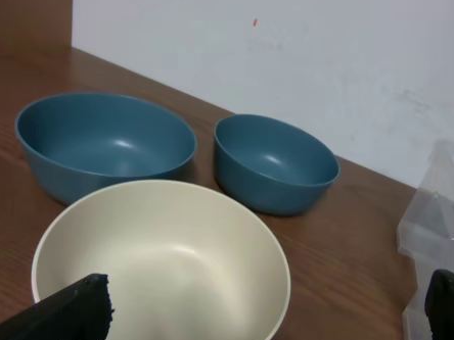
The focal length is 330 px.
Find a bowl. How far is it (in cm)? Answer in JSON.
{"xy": [101, 140], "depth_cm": 40.1}
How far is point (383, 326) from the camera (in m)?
0.32
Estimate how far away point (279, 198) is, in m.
0.37
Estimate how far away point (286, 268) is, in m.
0.25
